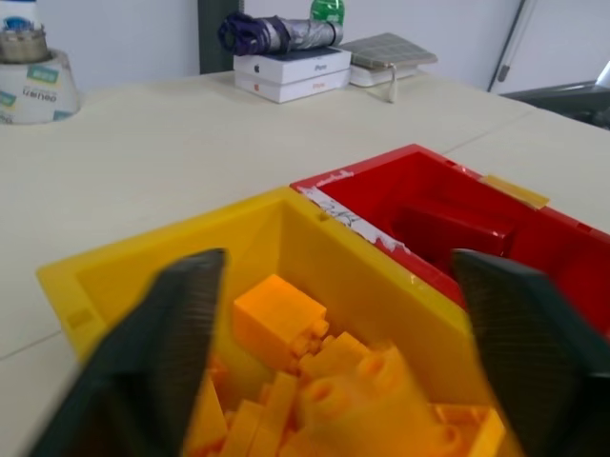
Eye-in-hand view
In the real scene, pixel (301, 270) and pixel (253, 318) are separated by 1.5 in, point to point.
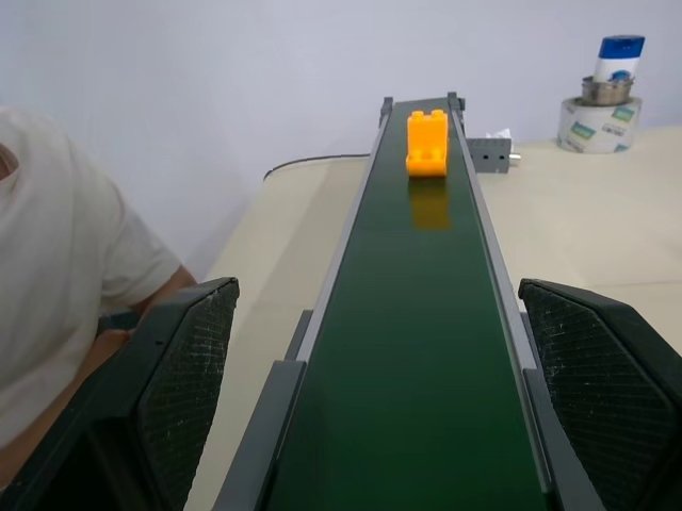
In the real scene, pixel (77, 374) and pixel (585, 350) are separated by 24.6 in, point to point.
